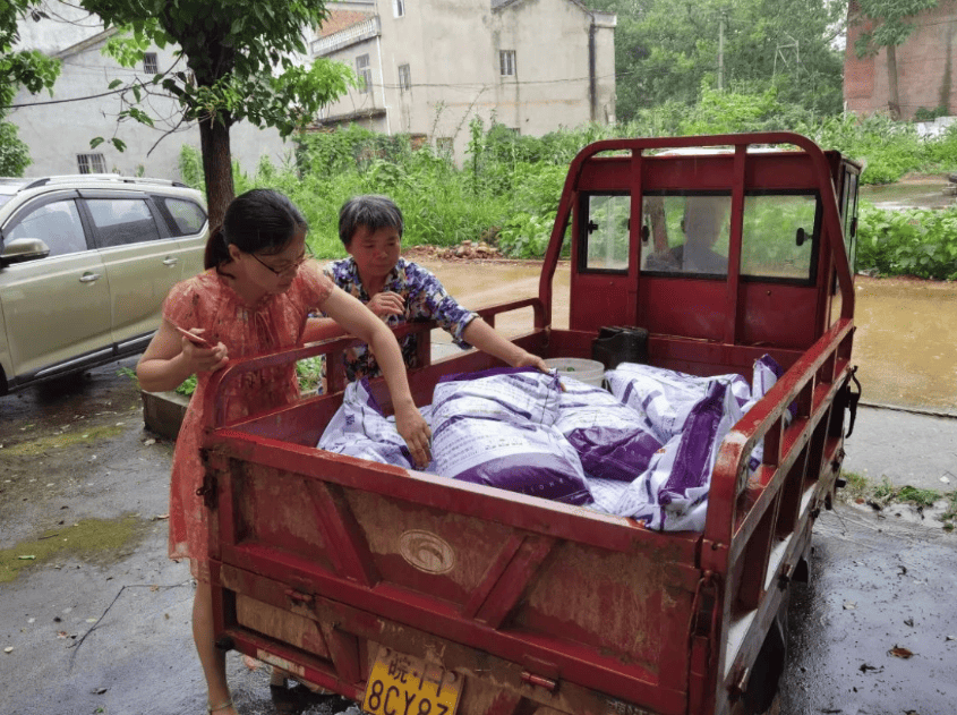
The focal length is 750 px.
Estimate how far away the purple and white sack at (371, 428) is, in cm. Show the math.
Edge pixels: (317, 444), (414, 466)
True size ≈ 30.2 cm
Size in the image = √((414 − 317)² + (466 − 444)²) = 99 px
Depth = focal length × true size ÷ size in the image = 750 × 30.2 ÷ 99 = 228.8 cm
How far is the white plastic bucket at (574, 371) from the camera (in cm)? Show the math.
Edge pixels: (545, 358), (604, 376)
True size ≈ 27.0 cm
Size in the image = √((604 − 545)² + (376 − 358)²) = 62 px
Depth = focal length × true size ÷ size in the image = 750 × 27.0 ÷ 62 = 326.6 cm
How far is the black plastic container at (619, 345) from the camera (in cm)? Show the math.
Edge pixels: (592, 347), (647, 347)
True size ≈ 25.7 cm
Size in the image = 647 − 592 = 55 px
Depth = focal length × true size ÷ size in the image = 750 × 25.7 ÷ 55 = 350.5 cm
